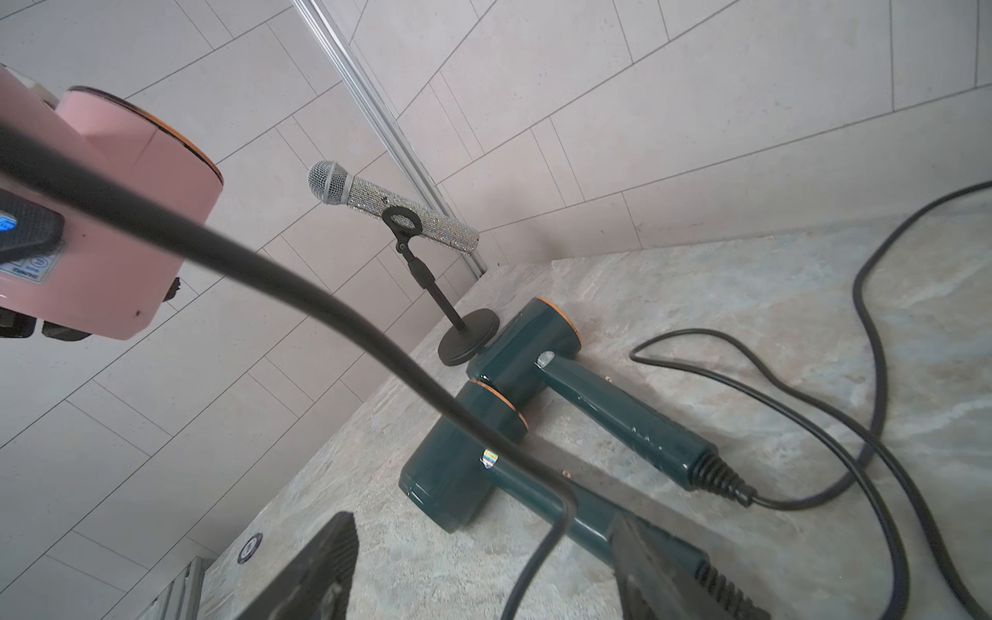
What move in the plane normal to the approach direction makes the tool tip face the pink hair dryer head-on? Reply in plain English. About 0.226 meters left and 0.014 meters up.
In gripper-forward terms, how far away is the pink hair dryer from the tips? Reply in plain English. 0.125 meters from the fingertips.
